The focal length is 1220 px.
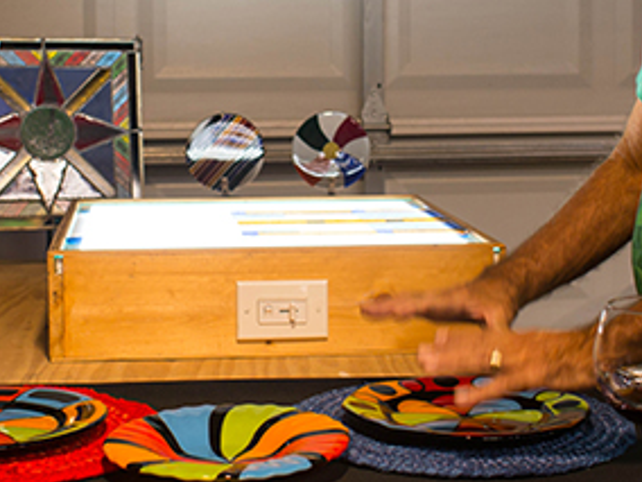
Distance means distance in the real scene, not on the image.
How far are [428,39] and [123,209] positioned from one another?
4.92ft

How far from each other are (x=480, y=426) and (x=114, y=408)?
0.41m

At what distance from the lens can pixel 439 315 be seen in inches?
60.2

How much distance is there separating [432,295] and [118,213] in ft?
2.52

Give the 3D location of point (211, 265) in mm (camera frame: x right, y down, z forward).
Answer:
(-155, 34, 1721)

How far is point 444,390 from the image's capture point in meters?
1.43

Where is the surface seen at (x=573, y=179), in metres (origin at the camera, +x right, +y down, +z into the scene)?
(0.72, -0.18, 3.51)

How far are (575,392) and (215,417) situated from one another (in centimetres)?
40

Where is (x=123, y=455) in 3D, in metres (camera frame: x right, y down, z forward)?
(-0.19, 0.21, 1.20)

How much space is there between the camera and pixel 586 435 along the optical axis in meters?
1.33

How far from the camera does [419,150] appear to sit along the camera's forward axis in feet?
11.3

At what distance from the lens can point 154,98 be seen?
3.34 m

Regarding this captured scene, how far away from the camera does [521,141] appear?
11.4ft

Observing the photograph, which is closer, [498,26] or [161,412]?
[161,412]

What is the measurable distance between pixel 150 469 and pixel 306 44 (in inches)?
92.5

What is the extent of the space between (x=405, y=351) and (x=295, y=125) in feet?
5.46

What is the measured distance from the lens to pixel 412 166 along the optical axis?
11.4 ft

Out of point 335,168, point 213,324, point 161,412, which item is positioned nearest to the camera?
point 161,412

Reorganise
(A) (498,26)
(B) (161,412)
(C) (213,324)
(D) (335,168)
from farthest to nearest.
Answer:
(A) (498,26), (D) (335,168), (C) (213,324), (B) (161,412)

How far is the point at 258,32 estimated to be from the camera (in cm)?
336

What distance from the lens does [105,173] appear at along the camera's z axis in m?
2.36

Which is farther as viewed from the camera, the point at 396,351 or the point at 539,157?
the point at 539,157

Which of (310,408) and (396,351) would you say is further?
(396,351)
